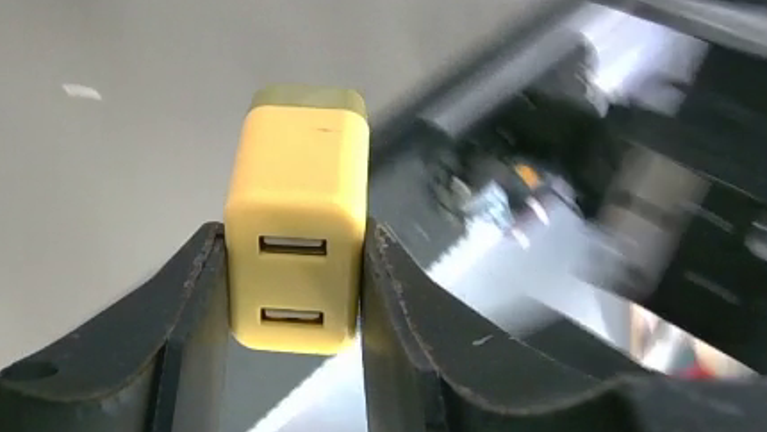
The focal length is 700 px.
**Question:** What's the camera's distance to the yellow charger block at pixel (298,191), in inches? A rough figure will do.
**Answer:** 5

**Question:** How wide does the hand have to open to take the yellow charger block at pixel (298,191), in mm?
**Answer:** 25

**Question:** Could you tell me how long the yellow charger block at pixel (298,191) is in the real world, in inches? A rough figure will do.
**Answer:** 2

